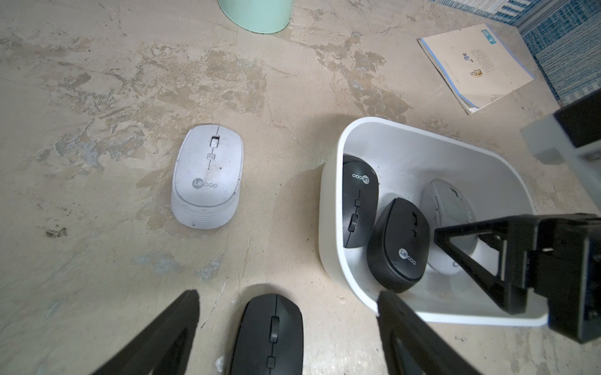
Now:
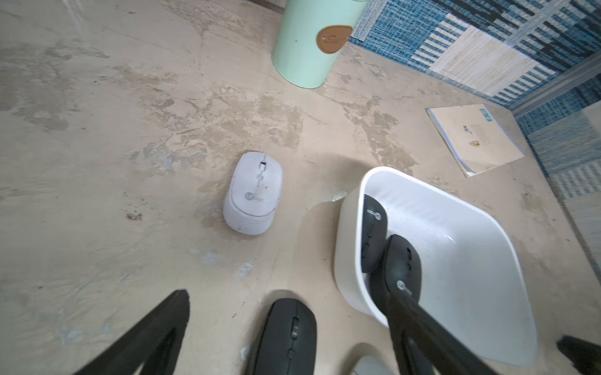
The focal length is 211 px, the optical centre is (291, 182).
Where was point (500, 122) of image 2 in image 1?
[505, 43]
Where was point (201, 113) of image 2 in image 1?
[130, 86]
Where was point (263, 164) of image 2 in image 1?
[215, 139]
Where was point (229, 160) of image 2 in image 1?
[175, 141]
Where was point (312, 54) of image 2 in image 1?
out of view
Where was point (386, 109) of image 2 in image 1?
[369, 46]
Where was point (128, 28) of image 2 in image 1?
out of view
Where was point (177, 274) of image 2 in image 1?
[124, 291]
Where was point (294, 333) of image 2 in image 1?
[273, 335]
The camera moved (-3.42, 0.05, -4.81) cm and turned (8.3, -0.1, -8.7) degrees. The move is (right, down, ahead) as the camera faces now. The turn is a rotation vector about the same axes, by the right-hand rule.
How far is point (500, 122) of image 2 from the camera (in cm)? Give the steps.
Match in image 1: (505, 43)
Lens distortion: small, but non-square pixels can throw off triangulation
Estimated depth ≈ 57.3 cm
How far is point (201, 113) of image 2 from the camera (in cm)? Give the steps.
Match in image 1: (130, 86)
Lens distortion: small, but non-square pixels can throw off triangulation
Estimated depth ≈ 27.8 cm
